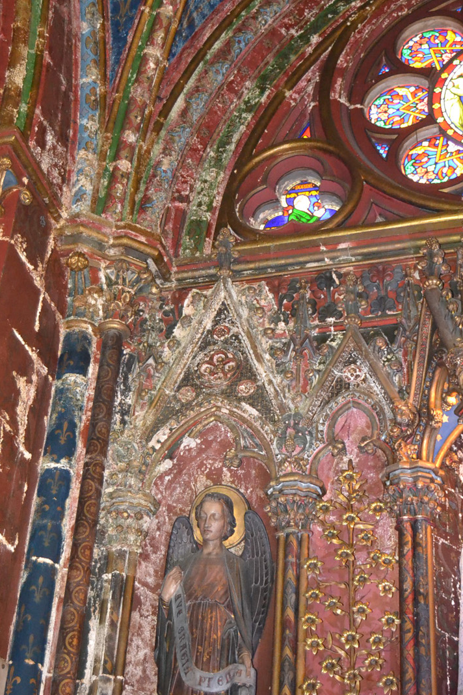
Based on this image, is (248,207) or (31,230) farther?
(248,207)

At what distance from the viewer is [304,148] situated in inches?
424

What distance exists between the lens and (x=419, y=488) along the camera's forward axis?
8.04 meters

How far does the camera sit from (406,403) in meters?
8.37

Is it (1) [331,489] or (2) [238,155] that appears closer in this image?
(1) [331,489]

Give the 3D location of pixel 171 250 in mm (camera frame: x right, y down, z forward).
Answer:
(-509, -822, 10050)

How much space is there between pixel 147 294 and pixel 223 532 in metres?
2.15

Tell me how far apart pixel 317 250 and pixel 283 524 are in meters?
2.44

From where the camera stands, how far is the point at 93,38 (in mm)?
10037

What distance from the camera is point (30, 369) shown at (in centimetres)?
846

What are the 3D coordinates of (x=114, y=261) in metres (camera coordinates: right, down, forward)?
(-0.92, -0.67, 9.32)

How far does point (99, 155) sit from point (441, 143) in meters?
3.07

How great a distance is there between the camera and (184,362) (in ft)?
30.0

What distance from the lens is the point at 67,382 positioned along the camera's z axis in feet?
28.7

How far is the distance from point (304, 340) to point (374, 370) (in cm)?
61

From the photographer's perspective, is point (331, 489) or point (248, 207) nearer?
point (331, 489)

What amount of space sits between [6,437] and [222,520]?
167 cm

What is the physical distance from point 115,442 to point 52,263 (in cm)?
147

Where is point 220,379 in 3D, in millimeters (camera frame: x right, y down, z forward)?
(-82, 246, 9070)

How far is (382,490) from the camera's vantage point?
8.40 metres

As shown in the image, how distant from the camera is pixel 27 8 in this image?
9.19 m
